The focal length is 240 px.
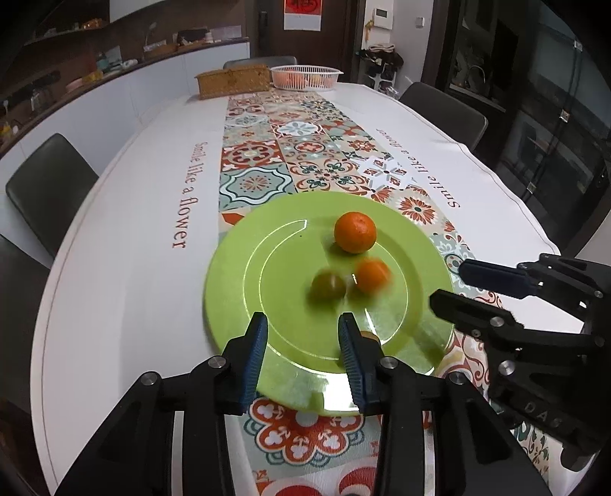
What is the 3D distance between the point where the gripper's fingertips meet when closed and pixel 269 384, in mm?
54

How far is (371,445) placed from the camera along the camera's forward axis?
0.127 metres

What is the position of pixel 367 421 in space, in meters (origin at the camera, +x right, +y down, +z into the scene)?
(0.048, 0.120, 0.139)

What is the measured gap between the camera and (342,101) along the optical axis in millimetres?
588

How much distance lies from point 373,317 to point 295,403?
96 millimetres

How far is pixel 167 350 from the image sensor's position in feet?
0.542

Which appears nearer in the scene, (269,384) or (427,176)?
(269,384)

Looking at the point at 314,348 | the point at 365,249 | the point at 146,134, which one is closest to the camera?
the point at 314,348

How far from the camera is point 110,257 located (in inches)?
8.68

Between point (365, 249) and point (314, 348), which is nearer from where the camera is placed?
point (314, 348)

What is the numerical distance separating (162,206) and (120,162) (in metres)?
0.278

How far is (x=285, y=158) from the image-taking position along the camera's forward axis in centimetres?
34.4

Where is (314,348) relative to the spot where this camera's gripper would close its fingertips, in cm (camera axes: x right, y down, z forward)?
(0.9, 3.3, 3.9)

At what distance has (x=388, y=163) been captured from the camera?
35.3cm

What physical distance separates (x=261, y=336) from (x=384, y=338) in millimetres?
115

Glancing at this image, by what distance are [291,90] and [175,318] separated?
31.87 inches

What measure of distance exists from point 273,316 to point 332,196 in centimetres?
14.6

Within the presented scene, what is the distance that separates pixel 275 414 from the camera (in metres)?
0.142

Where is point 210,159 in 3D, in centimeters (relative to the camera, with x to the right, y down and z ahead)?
(-15.5, -16.8, 34.6)

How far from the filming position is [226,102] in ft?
1.905

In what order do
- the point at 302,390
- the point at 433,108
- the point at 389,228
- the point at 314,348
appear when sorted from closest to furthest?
the point at 302,390 < the point at 314,348 < the point at 389,228 < the point at 433,108

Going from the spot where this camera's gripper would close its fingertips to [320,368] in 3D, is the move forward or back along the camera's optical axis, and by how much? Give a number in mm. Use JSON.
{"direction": "forward", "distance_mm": 25}

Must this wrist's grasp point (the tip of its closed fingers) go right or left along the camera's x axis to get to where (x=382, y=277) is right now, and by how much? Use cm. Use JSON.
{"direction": "right", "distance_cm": 6.5}

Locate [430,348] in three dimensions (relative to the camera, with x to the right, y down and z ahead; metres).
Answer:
(0.100, 0.070, 0.156)

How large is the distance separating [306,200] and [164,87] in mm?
1759

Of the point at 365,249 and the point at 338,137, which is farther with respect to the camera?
the point at 338,137

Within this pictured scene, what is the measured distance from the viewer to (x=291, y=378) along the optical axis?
0.478ft
